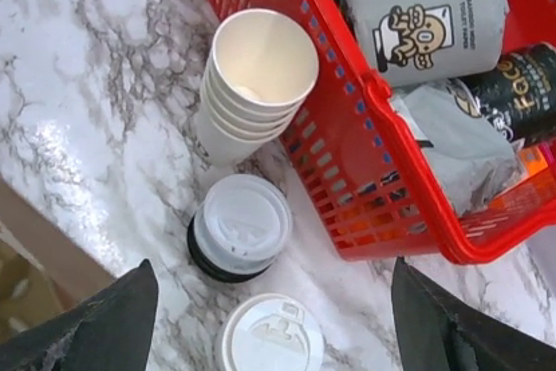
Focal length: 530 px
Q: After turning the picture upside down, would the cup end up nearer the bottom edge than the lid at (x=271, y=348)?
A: yes
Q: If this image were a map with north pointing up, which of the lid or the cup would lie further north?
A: the cup
